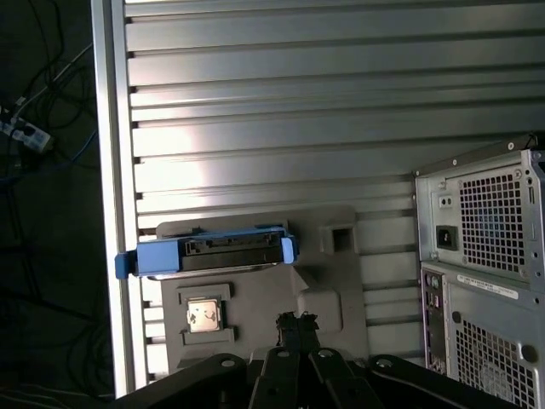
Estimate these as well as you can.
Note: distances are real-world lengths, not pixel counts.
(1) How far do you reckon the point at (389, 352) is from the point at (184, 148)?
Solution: 32.0 cm
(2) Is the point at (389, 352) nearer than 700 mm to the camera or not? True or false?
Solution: true
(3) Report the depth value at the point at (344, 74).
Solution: 37.8 cm
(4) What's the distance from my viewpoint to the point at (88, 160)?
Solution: 116.0 cm
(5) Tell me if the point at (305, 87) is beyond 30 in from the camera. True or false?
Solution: false
